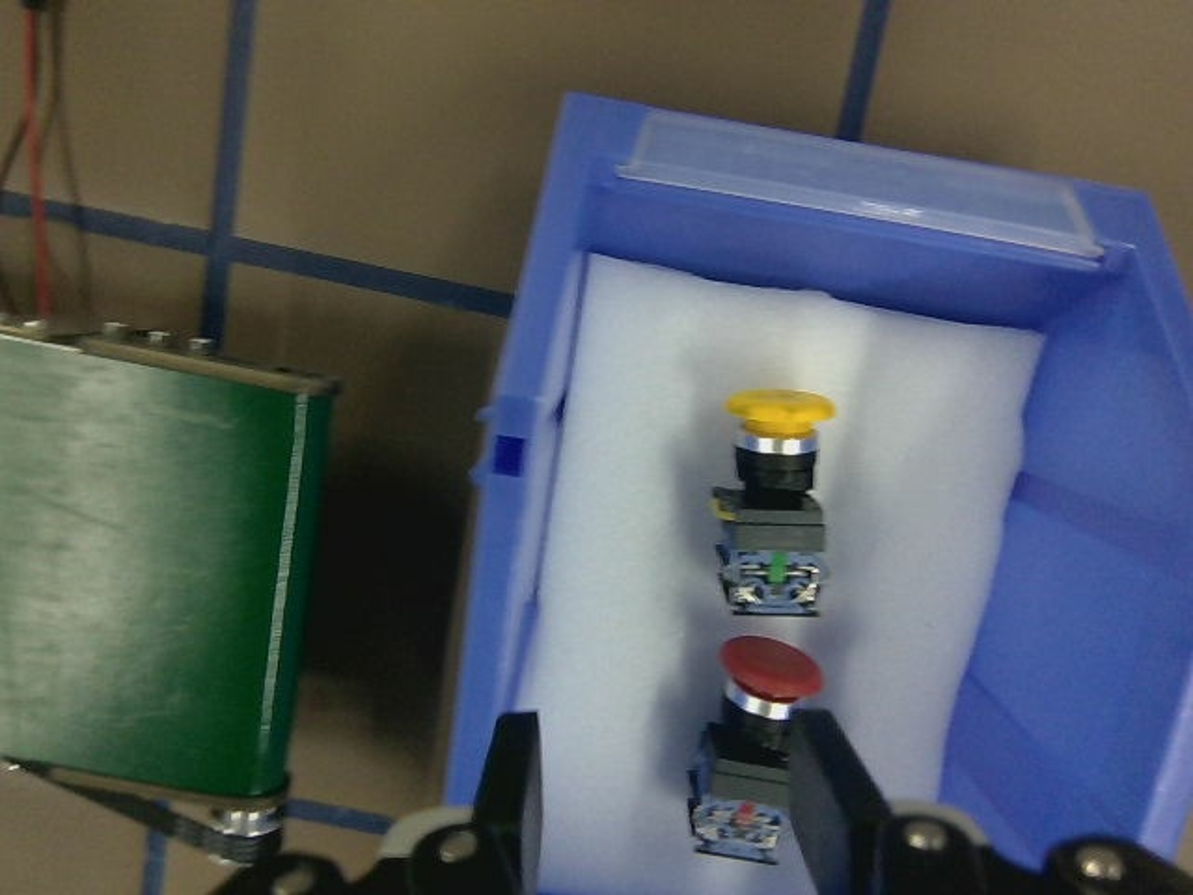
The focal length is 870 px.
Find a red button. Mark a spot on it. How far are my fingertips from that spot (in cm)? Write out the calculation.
Where the fingertips would meet: pixel (664, 759), depth ≈ 16.0 cm
Red button: pixel (768, 670), depth ≈ 31.9 cm
Ahead = object depth − fingertip depth = 31.9 − 16.0 = 15.9 cm
Right of the fingertips ≈ 5.0 cm
Down from the fingertips ≈ 2.4 cm
Distance = √(ahead² + right² + down²) = √(15.9² + 5.0² + 2.4²) = 16.8 cm
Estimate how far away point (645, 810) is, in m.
0.356
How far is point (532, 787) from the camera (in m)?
0.142
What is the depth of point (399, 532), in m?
0.367
